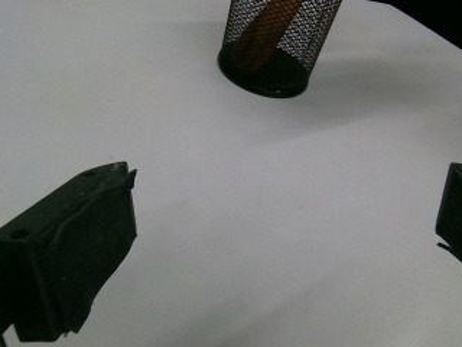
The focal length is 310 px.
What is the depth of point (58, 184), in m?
0.152
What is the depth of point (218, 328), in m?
0.130
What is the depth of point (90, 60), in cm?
22.4
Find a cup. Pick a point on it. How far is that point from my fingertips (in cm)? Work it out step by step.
Where the fingertips would meet: pixel (293, 179), depth ≈ 11.2 cm
Cup: pixel (277, 44), depth ≈ 22.7 cm
Ahead = object depth - fingertip depth = 22.7 - 11.2 = 11.5 cm
Right of the fingertips ≈ -0.1 cm
Down from the fingertips ≈ -9.6 cm
Straight-line distance = √(ahead² + right² + down²) = √(11.5² + (-0.1)² + (-9.6)²) = 15.0 cm
